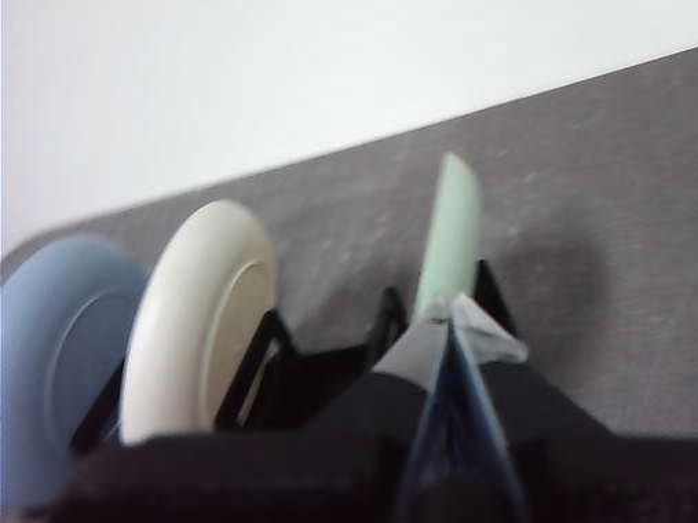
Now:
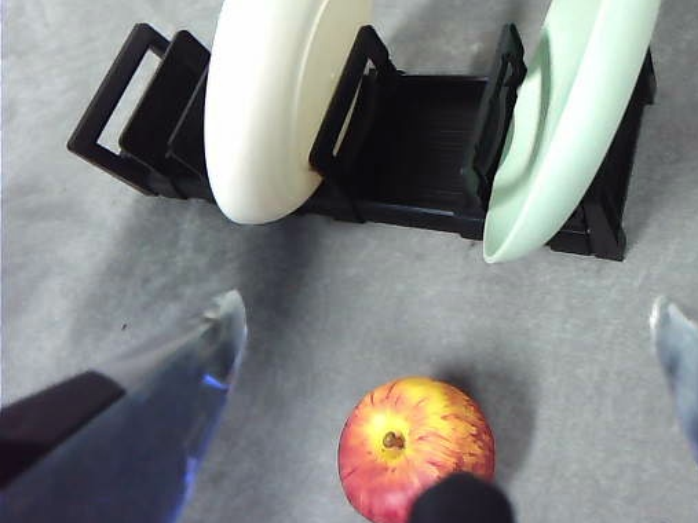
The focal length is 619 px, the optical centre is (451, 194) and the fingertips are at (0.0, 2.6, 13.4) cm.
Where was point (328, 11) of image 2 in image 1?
[238, 285]
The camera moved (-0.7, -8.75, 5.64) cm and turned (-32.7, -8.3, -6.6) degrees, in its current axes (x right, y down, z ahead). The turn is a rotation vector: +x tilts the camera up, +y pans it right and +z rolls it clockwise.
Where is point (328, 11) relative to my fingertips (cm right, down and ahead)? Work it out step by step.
Match in image 1: (238, 285)
Lens distortion: small
Corrected for the turn = (238, 285) rotated by (32.7, 8.3, 6.6) degrees = (333, -105)
Shift in y = -105 − 11 = -116 px
Pixels from centre = -105 − 194 = -299 px
Depth = (focal length × move down − pixels from centre × move ahead) / shift = (619 × (-8.75) − (-299) × 5.64) / (-116) = (-5416.25 − (-1686.36)) / (-116) = -3729.89 / (-116) = 32.2 cm
Right of the camera = (x − centre x) × depth / focal length = (328 − 451) × 32.2 / 619 = -6.4 cm
Down from the camera = (y − centre y) × depth / focal length = (11 − 194) × 32.2 / 619 = -9.5 cm
Offset = (right, down, depth) − fingertips = (-6.4, -9.5, 32.2) − (0.0, 2.6, 13.4) = (-6.4, -12.1, 18.8) cm
Between the fingers? no
